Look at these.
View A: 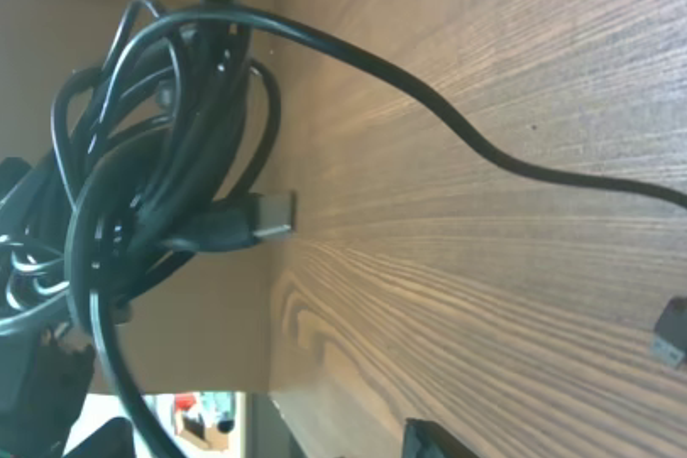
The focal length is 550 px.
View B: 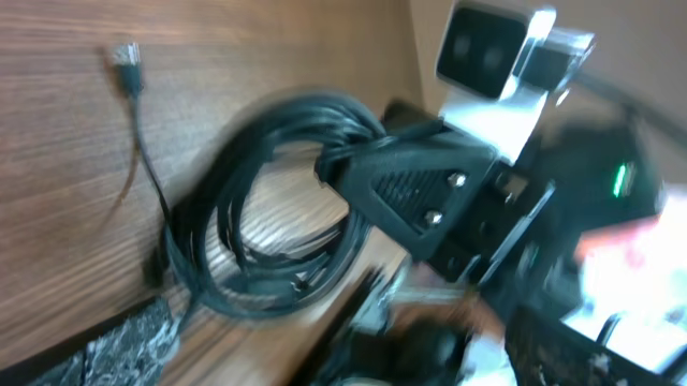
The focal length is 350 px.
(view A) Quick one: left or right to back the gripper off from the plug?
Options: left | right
left
